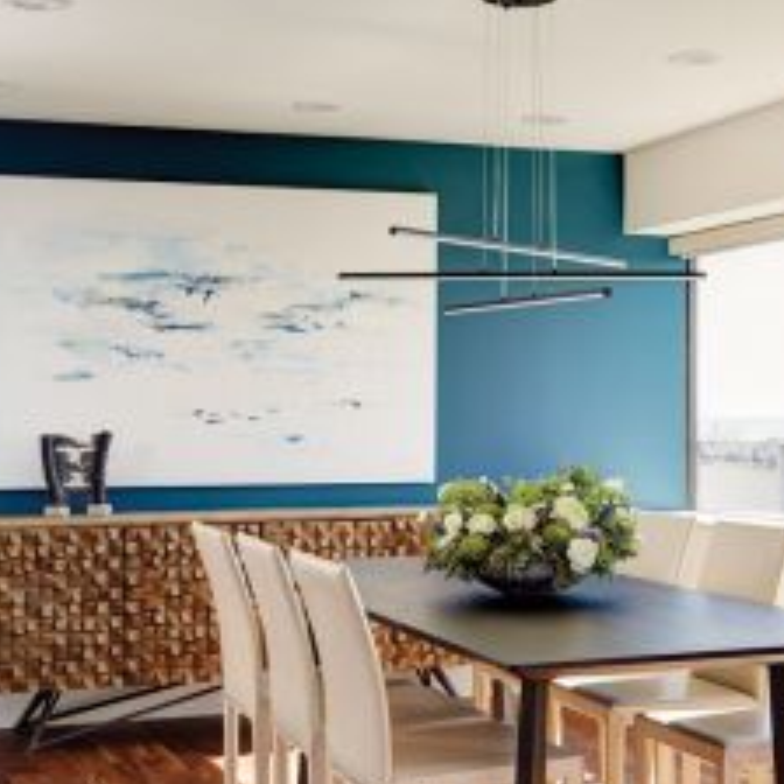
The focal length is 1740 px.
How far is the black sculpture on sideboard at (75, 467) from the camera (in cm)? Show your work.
Edges: (66, 434), (66, 516)
Real size ≈ 29.8 cm
Apparent size = 516 - 434 = 82 px
Depth = focal length · real size / apparent size = 1740 · 29.8 / 82 = 632.3 cm
